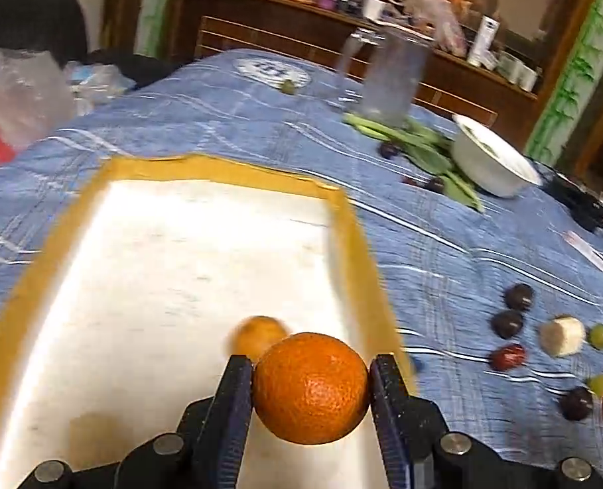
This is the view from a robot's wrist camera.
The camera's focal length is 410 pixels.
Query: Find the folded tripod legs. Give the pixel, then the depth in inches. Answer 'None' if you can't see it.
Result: None
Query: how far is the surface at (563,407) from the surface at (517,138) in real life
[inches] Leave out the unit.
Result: 45.0
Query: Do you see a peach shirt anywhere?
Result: No
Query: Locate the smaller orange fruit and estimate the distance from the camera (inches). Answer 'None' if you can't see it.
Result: (258,336), 8.0 inches
